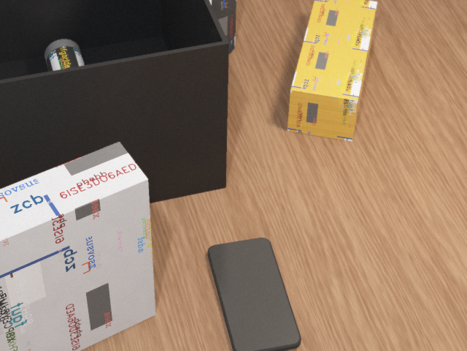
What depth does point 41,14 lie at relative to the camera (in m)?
1.36

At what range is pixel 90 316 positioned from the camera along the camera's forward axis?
3.491 ft

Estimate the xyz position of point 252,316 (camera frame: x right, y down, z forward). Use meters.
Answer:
(0.020, 0.149, 1.119)

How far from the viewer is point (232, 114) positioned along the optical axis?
1346 mm

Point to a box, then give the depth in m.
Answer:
[332, 69], 1.304 m

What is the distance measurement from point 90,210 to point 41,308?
0.399 ft

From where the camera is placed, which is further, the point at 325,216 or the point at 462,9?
the point at 462,9

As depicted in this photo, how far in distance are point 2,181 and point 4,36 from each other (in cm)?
30.0

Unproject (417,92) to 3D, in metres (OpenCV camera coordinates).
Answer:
(0.241, -0.109, 1.383)

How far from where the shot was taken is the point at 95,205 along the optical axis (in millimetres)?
958

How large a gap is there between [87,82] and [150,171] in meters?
0.16

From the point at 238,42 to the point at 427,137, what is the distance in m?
0.30

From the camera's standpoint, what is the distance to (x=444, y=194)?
1258 millimetres

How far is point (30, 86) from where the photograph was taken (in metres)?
1.06

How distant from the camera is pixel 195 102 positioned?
1.14 metres

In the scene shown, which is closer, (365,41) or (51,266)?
(51,266)

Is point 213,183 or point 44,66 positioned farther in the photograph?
point 44,66

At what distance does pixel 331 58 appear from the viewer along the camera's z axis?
4.322 feet
